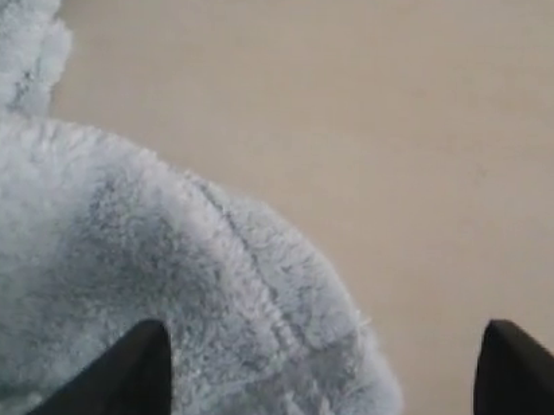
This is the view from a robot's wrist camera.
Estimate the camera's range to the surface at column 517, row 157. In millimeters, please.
That's 167 mm.
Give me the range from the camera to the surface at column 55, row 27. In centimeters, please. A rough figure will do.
Roughly 20 cm from the viewpoint.
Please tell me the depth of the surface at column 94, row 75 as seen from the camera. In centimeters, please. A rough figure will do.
About 20 cm from the camera.
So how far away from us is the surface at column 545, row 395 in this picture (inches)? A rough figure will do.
That's 3 in.
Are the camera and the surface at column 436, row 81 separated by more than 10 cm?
Yes.
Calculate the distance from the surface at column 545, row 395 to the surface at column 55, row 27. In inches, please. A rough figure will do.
Roughly 7 in.
